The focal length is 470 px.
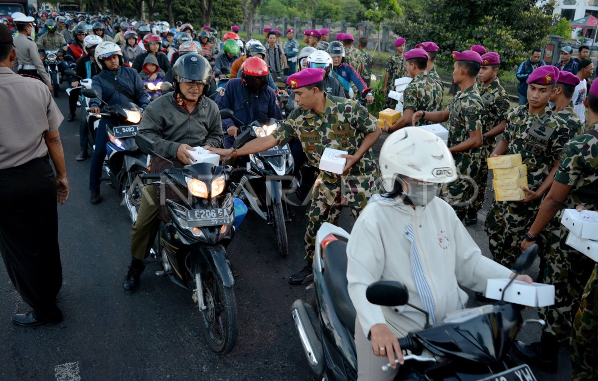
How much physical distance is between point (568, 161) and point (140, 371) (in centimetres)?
329

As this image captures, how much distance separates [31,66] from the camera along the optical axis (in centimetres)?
946

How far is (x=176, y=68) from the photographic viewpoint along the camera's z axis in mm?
3994

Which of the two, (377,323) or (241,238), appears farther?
(241,238)

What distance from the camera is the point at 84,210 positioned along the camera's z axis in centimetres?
616

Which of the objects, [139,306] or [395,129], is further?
[395,129]

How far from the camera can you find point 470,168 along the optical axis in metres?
5.13

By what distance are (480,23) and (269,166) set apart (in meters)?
8.74

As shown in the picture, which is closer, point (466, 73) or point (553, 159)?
point (553, 159)

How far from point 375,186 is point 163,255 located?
2000mm

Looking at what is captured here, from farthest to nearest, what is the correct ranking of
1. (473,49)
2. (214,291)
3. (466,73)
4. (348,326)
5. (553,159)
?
(473,49)
(466,73)
(553,159)
(214,291)
(348,326)

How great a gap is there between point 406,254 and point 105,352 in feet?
8.27

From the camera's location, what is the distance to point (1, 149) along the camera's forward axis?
3.25 metres

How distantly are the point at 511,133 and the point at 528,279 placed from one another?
2788 mm

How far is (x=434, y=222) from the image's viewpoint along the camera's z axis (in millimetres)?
2303

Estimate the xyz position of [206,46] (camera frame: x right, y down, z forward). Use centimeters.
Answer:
(-254, -394, 1279)

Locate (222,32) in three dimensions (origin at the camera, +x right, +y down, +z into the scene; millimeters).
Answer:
(-6997, -14450, 42875)

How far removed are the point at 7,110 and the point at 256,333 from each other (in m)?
2.45

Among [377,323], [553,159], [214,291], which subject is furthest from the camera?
[553,159]

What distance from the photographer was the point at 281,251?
507cm

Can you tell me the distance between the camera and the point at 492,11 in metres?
11.3

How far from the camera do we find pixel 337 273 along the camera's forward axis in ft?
8.63

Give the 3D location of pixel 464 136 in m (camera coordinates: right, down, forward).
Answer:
(1.77, -0.58, 5.02)
